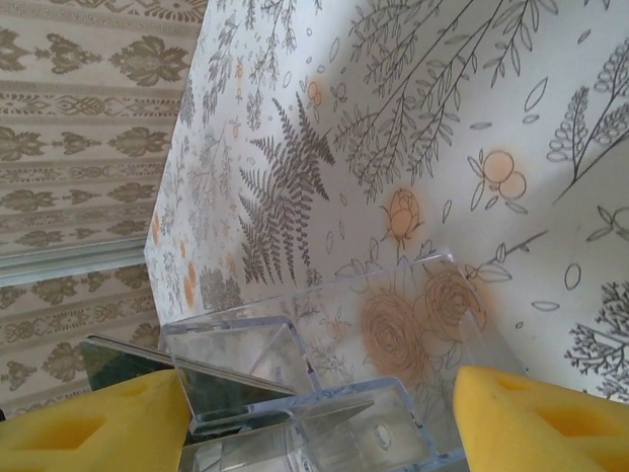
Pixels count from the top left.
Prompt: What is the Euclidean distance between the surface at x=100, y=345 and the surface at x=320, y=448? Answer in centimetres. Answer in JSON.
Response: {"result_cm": 6.3}

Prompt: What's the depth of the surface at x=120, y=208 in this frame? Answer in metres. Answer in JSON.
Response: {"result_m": 0.643}

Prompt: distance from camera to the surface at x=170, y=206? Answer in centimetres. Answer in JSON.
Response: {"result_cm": 49.4}

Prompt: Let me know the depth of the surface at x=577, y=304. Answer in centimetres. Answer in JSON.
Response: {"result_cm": 10.5}

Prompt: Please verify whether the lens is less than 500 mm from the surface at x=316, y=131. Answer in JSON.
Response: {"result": true}

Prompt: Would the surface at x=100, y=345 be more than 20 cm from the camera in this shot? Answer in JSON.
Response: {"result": false}

